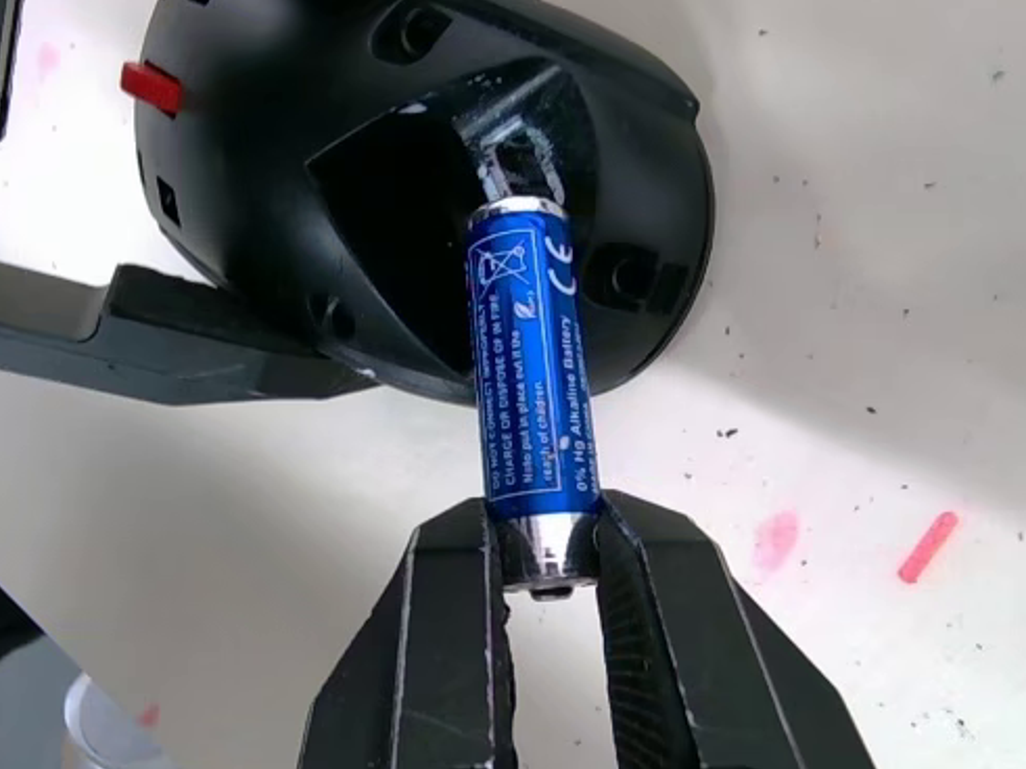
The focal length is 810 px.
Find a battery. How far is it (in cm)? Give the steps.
Position in the image: (542, 487)
Edges: (514, 196), (552, 596)
Apparent size = √((552 − 514)² + (596 − 196)²) = 402 px
True size ≈ 5.1 cm
Depth = focal length × true size / apparent size = 810 × 5.1 / 402 = 10.3 cm
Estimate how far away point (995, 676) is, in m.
0.113
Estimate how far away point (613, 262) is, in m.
0.113
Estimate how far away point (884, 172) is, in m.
0.111
